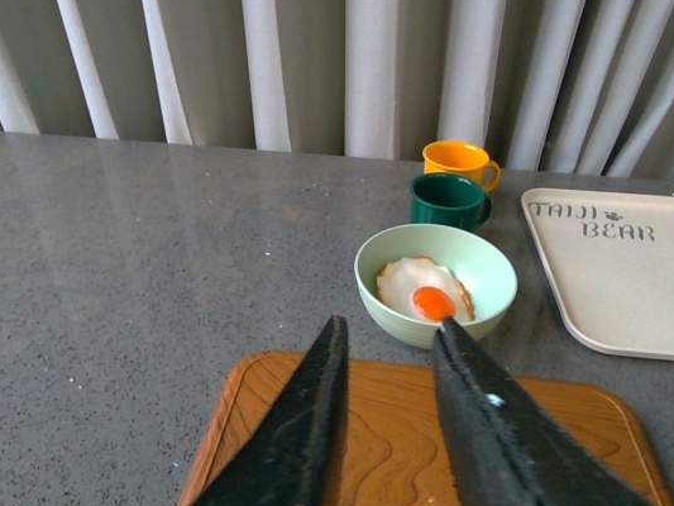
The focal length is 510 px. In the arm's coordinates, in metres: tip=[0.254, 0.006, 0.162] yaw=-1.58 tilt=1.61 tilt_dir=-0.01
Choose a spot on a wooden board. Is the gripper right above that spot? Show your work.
Wooden board: pixel (397, 477)
Where the gripper would land: below the picture
Offset right in the picture ~ 0.032 m
Offset up in the picture ~ 0.117 m
Picture right, in the arm's axes = (cos(yaw), sin(yaw)) = (cos(-1.58), sin(-1.58)) = (-0.009, -1.000)
Picture up, in the arm's axes = (-sin(yaw), cos(yaw)) = (1.000, -0.009)
Move = offset right * picture right + offset up * picture up = 0.032 * (-0.009, -1.000) + 0.117 * (1.000, -0.009) = (0.117, -0.033) m
New position = tip + move = (0.254, 0.006) + (0.117, -0.033) = (0.371, -0.027) m
Distance to move = sqrt(0.117**2 + (-0.033)**2) = 0.122 m
Lined up (within 0.02 m)? 0.122 >= 0.02, so no
